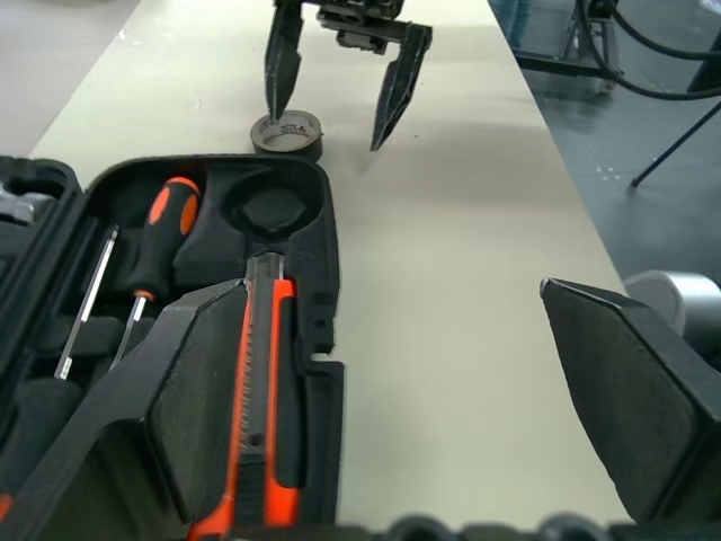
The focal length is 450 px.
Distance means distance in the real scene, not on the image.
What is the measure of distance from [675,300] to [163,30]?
0.514m

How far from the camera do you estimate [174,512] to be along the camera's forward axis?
0.068 m

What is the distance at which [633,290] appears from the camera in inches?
14.54

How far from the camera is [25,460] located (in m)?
0.156

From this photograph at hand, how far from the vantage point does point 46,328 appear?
19.3 centimetres

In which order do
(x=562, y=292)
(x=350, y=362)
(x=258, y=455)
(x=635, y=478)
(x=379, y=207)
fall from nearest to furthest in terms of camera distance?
(x=635, y=478) < (x=562, y=292) < (x=258, y=455) < (x=350, y=362) < (x=379, y=207)

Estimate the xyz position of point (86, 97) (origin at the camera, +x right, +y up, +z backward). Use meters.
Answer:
(-0.224, 0.145, -0.362)

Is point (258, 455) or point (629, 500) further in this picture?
point (258, 455)

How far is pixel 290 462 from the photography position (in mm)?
164

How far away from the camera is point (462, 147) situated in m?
0.308

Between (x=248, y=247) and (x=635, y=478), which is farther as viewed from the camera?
(x=248, y=247)

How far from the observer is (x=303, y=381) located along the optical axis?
0.182 meters

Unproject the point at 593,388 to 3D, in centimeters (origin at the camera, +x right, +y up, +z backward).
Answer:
(4.4, -2.1, -8.2)

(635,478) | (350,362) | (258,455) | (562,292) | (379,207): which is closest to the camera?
(635,478)

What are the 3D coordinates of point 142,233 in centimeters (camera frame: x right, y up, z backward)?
(-11.6, 2.1, -23.8)

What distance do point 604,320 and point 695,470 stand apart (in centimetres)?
2.7

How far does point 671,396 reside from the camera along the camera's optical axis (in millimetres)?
63

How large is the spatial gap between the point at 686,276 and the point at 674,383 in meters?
0.349

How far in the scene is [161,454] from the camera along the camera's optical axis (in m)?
0.061

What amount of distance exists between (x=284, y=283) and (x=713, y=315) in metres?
0.297

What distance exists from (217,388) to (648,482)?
0.073 metres

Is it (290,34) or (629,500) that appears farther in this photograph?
(290,34)

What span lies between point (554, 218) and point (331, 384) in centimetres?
17.4
